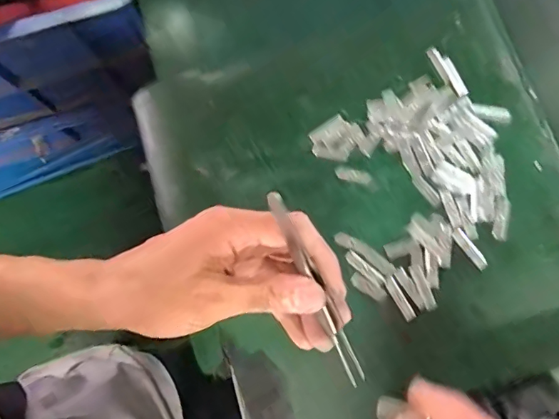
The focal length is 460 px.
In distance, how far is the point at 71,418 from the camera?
39.1 centimetres

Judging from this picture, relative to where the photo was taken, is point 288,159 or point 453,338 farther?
point 288,159

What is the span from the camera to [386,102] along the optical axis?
0.36 m

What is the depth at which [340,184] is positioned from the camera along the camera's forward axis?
1.148ft

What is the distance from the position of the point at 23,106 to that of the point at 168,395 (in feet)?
1.78

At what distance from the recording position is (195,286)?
24.7 cm

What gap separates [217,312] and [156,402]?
223mm

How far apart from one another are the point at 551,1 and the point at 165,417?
1.753 feet

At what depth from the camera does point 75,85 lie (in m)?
0.73

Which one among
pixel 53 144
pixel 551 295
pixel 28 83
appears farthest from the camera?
pixel 53 144

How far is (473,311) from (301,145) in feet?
0.58

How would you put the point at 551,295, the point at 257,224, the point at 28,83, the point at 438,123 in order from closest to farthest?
the point at 257,224, the point at 551,295, the point at 438,123, the point at 28,83

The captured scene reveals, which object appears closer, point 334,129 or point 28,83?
point 334,129

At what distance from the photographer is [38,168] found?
3.540 ft

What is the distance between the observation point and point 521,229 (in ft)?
1.08

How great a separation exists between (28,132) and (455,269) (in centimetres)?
77.7

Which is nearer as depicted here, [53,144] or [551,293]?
[551,293]

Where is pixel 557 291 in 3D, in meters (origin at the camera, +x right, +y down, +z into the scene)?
(0.196, 0.058, 0.314)

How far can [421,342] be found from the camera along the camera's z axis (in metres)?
0.32

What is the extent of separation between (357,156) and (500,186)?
110 millimetres

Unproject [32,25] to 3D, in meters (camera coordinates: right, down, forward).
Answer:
(-0.289, -0.216, 0.565)

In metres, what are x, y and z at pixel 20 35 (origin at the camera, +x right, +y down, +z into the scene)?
(-0.305, -0.206, 0.570)

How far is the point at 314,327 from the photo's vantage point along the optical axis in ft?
0.87
